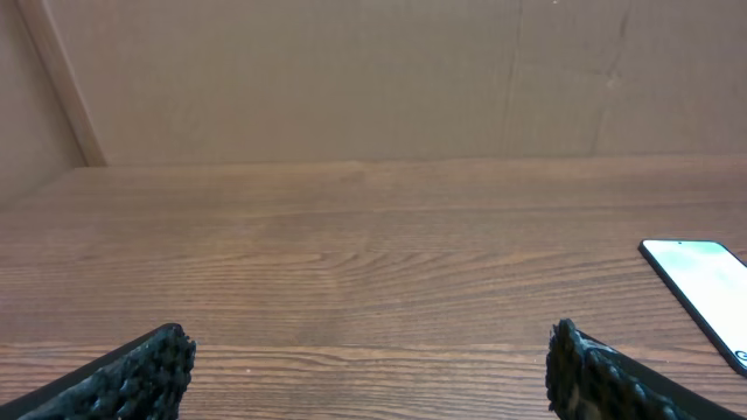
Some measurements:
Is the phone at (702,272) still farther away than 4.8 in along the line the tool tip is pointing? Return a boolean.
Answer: true
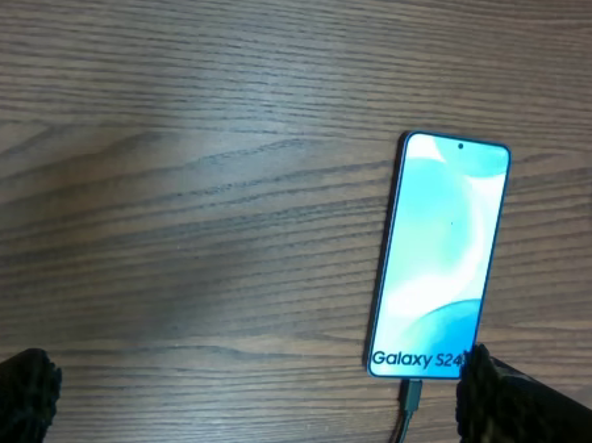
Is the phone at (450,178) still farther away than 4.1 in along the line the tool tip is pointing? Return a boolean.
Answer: true
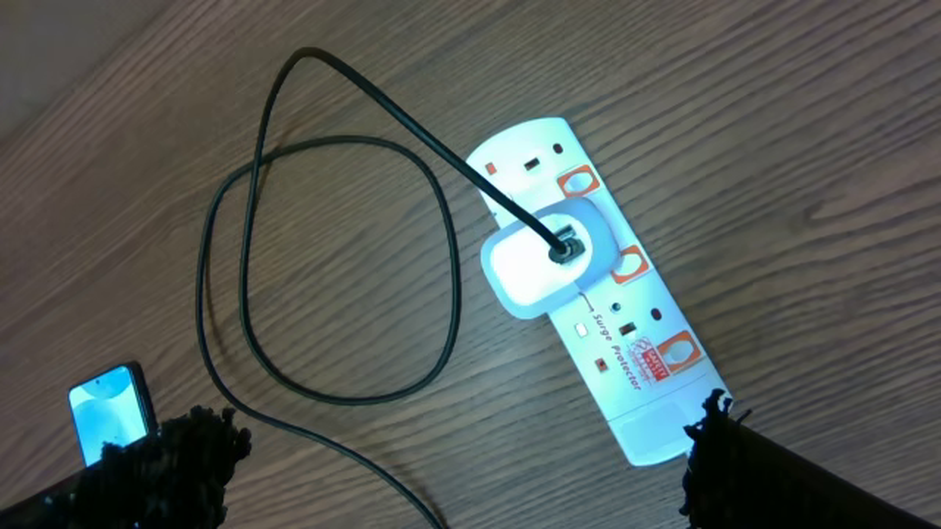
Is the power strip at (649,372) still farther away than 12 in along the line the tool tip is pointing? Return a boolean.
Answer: false
